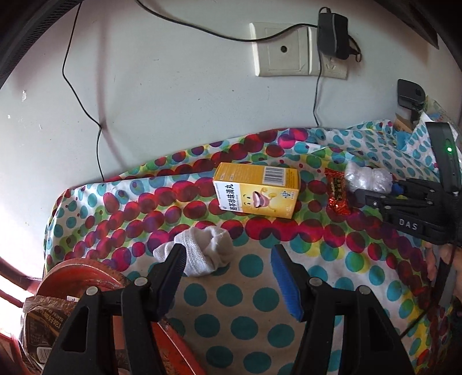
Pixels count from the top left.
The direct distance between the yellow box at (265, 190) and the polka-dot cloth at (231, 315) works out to 12.6 cm.
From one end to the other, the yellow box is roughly 8.6 cm.
